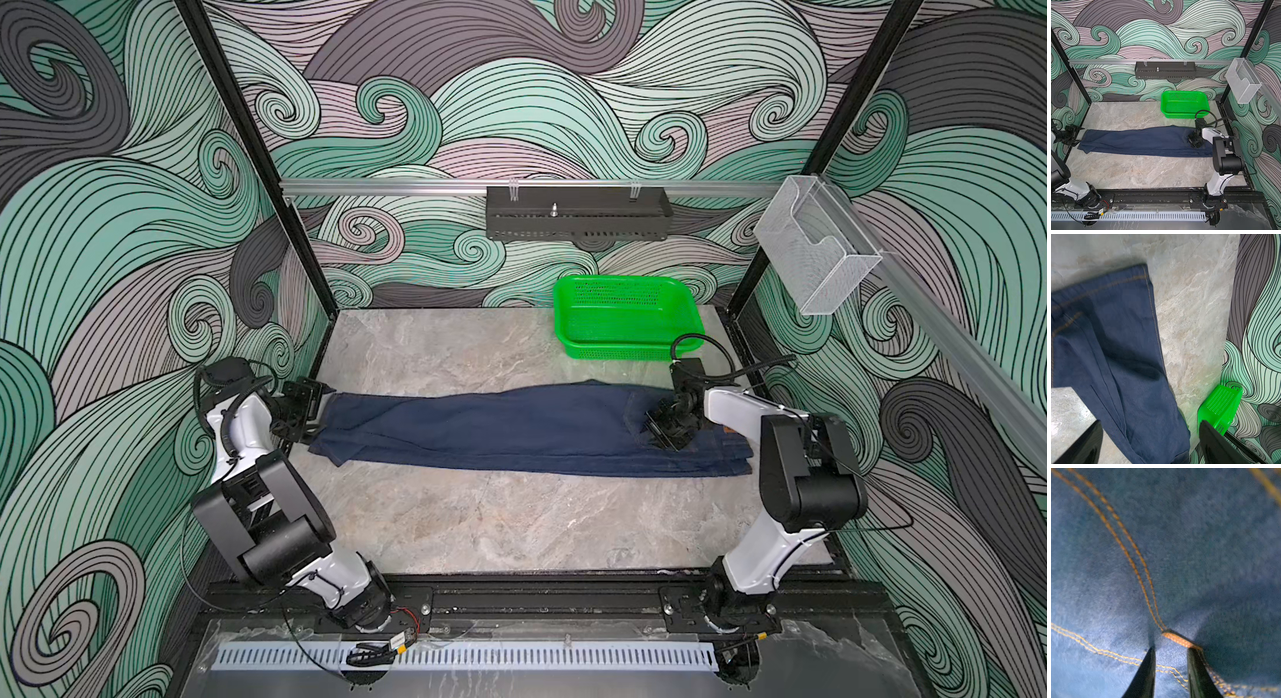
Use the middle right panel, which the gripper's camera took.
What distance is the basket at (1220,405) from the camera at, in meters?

Approx. 0.608 meters.

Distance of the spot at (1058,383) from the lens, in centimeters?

Approx. 15.5 centimeters.

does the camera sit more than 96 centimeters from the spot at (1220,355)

No.

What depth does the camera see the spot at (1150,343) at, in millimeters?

Approx. 255 millimeters.

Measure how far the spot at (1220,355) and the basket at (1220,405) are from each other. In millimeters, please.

Approx. 216 millimeters.

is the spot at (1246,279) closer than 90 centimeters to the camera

Yes.

